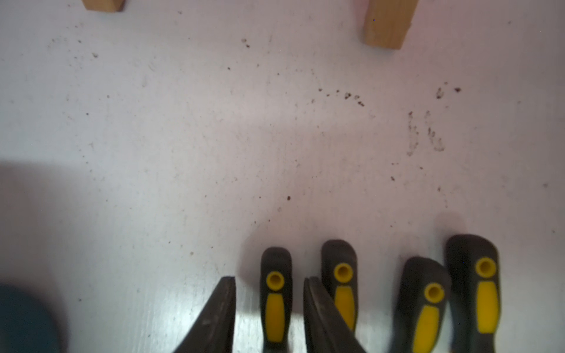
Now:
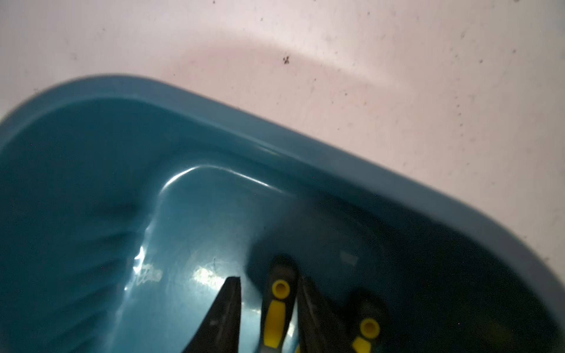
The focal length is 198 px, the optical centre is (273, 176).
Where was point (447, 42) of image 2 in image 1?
[55, 100]
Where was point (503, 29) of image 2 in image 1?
[92, 73]
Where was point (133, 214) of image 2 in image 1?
out of view
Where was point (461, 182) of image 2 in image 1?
[104, 212]
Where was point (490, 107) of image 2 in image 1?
[105, 140]
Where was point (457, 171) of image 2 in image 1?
[98, 204]
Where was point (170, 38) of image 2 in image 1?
out of view
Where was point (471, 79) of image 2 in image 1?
[83, 123]
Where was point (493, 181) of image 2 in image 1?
[128, 201]
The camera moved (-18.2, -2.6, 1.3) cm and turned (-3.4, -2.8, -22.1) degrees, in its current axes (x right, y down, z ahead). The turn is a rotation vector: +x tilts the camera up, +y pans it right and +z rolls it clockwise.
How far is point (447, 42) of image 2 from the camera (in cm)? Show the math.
Match in image 1: (55, 100)
Lens distortion: small, but non-square pixels can throw off triangulation
Estimated depth ≈ 10.1 cm
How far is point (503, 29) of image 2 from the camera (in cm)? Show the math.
Match in image 1: (92, 73)
Lens distortion: small, but non-square pixels can throw off triangulation
Estimated depth ≈ 9.8 cm
